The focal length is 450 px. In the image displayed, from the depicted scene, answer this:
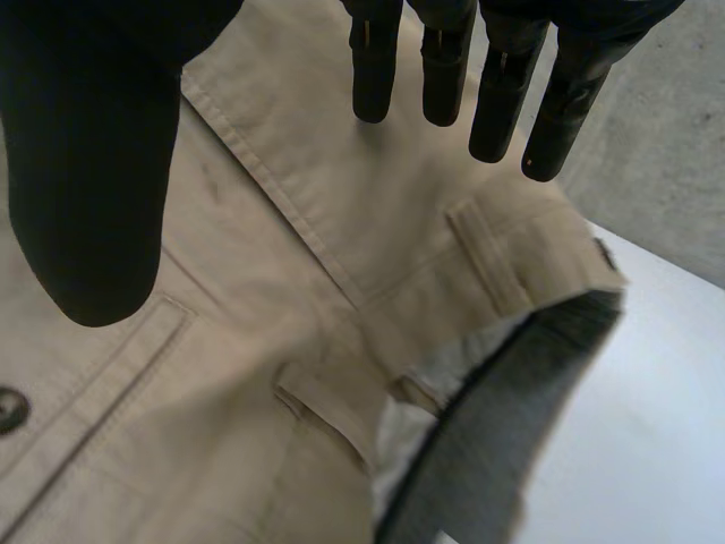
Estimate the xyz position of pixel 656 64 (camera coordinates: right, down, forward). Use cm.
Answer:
(33.0, -22.6, 48.9)

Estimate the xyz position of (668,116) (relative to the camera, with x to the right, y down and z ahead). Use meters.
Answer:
(0.345, -0.169, 0.491)

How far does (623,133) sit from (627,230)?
117 millimetres

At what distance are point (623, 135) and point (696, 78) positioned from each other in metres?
0.08

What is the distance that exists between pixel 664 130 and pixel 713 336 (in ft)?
0.79

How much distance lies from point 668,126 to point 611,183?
3.26 inches

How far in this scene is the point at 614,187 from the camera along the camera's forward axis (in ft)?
1.78

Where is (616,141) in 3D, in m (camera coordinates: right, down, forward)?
(0.310, -0.153, 0.531)

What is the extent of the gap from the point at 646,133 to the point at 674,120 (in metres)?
0.03

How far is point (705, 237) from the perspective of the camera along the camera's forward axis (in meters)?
0.49

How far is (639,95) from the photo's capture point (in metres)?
0.51

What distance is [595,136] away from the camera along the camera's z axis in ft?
1.79

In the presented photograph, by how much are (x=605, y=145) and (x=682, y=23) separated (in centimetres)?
13.7

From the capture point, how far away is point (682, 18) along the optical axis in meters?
0.47

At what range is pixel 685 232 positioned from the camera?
505 millimetres

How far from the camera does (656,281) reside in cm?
46.0

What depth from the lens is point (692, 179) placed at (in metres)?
0.49

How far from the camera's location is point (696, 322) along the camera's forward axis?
1.330 ft
